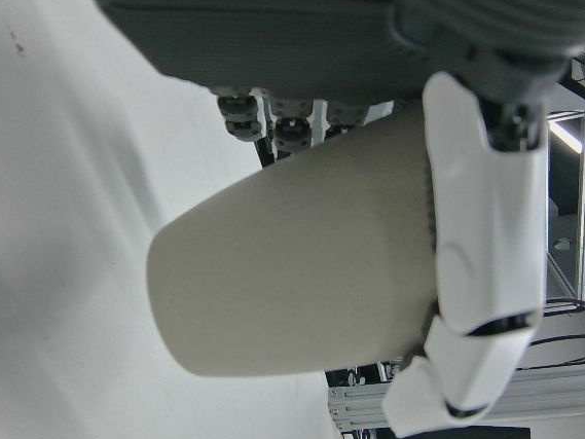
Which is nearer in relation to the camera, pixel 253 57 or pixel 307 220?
pixel 253 57

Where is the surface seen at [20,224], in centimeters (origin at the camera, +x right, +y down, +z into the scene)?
(-10.6, 0.2, 18.5)

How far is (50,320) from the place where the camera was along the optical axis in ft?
0.633

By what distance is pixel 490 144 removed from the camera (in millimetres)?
74

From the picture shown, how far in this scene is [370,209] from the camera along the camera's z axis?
10.6cm

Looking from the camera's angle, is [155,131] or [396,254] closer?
[396,254]

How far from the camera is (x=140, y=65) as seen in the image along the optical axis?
0.304m

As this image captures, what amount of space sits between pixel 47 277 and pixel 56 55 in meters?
0.106

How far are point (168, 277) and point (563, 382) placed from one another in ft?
2.203

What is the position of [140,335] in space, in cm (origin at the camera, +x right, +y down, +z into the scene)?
(-8.1, 6.2, 25.5)

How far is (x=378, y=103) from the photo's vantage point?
10.0 cm

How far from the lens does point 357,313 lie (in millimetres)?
108

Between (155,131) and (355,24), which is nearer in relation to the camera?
(355,24)

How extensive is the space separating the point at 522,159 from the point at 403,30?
1.08 inches

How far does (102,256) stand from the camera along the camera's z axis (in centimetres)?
23.2

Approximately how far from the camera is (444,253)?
3.38 inches

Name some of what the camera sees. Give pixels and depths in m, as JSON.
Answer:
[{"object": "cup", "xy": [300, 256], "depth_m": 0.111}]

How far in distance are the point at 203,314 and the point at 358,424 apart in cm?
64.9
